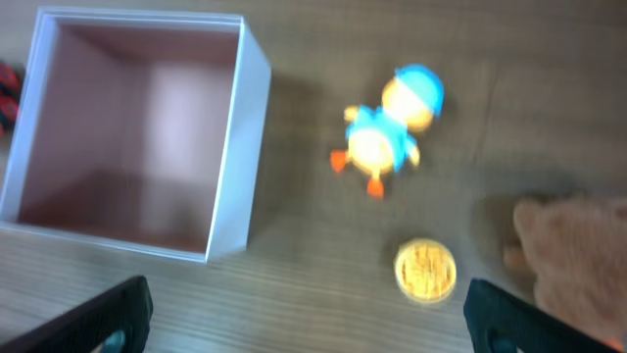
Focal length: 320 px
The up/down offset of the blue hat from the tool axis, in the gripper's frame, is 0.036 m up.
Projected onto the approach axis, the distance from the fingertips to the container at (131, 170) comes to 0.246 m.
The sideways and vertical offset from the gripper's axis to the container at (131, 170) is 0.199 m to the left and 0.068 m down.
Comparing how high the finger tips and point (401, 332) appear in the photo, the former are higher.
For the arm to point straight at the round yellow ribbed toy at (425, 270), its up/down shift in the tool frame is 0.119 m down.
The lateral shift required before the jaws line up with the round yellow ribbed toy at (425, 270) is 0.100 m to the right.
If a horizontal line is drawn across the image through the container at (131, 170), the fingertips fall below it.
